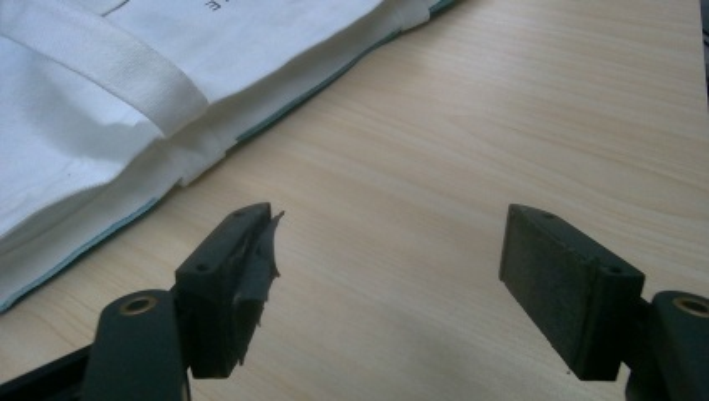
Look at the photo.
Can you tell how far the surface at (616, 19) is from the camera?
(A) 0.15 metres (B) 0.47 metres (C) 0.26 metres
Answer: C
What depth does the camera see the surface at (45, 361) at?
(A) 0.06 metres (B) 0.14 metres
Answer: B
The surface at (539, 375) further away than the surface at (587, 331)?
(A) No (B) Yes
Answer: B
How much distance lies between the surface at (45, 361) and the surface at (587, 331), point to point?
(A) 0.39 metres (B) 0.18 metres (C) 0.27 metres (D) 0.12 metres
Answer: B
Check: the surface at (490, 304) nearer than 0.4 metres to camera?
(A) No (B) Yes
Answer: B
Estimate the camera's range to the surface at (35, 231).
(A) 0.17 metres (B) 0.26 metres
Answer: A
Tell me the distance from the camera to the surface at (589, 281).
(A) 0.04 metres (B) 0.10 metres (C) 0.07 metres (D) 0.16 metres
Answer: C
